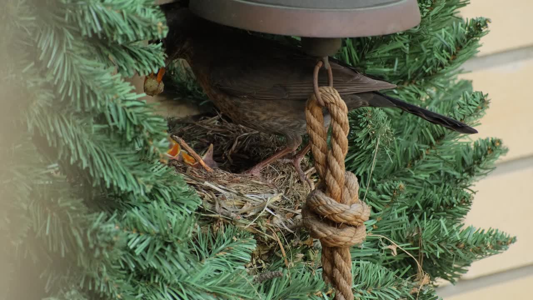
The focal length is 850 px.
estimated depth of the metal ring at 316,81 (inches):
21.2
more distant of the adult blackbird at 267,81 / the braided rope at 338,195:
adult blackbird
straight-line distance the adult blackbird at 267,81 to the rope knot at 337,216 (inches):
7.9
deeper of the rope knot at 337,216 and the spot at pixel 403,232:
spot at pixel 403,232
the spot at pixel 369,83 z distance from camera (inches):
26.8
